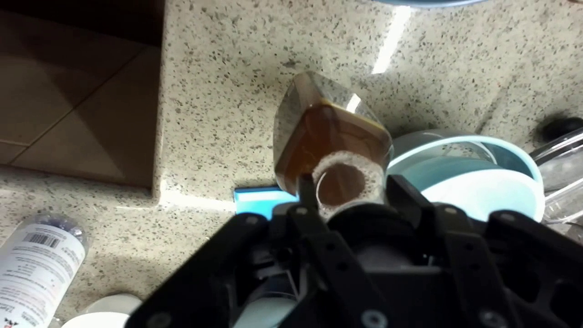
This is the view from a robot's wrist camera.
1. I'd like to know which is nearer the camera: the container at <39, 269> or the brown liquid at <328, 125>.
brown liquid
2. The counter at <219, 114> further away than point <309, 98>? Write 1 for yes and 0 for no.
1
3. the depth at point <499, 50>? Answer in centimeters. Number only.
35
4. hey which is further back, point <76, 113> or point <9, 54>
point <9, 54>
